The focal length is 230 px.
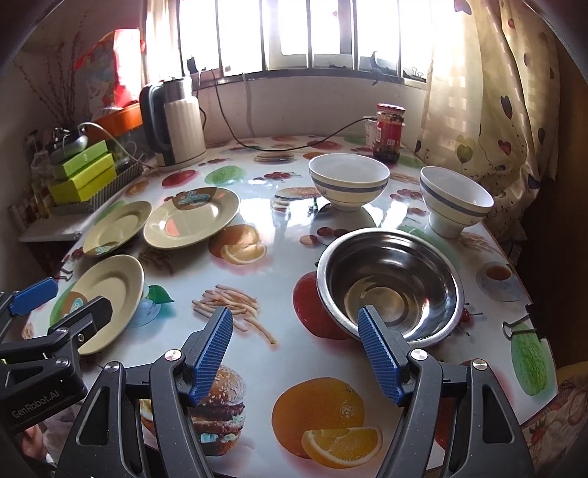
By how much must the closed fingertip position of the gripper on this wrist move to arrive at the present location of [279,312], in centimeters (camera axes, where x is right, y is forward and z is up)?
(-1.4, 6.7, -1.9)

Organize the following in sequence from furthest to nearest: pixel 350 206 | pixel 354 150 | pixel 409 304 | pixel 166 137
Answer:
pixel 354 150
pixel 166 137
pixel 350 206
pixel 409 304

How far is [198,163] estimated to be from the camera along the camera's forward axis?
513 millimetres

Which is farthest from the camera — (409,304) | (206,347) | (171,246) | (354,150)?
(354,150)

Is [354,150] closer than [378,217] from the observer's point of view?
No

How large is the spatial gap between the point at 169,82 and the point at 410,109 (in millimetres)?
696

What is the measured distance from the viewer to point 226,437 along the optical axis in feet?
0.371

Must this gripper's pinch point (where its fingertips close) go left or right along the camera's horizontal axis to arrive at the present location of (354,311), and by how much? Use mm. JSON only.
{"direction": "right", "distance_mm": 52}

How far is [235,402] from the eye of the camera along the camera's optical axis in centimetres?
13.5

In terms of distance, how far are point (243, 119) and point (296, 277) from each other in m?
0.625

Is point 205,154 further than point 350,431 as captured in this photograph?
Yes

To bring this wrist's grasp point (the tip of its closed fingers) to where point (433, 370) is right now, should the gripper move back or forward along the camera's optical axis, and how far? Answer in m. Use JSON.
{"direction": "back", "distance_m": 0.070}

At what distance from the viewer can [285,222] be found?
29.6 centimetres

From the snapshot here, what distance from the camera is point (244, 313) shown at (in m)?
0.196

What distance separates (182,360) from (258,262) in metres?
0.177

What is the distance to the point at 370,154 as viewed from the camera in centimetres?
51.1

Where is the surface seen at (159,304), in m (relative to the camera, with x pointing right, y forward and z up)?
(-0.141, 0.202, -0.057)

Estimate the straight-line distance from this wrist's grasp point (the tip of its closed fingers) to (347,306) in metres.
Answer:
0.079

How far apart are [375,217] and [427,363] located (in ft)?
0.845

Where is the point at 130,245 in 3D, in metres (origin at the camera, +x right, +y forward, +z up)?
(-0.249, 0.279, 0.007)

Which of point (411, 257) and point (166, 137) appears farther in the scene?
point (166, 137)

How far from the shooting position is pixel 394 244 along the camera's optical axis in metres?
0.209

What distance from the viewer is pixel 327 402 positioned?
0.439ft

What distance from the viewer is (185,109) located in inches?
16.52

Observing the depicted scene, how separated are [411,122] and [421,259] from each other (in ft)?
2.060

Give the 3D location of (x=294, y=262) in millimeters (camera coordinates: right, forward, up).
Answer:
(1, 241, -14)

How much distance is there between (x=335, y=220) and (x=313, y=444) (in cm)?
25.6
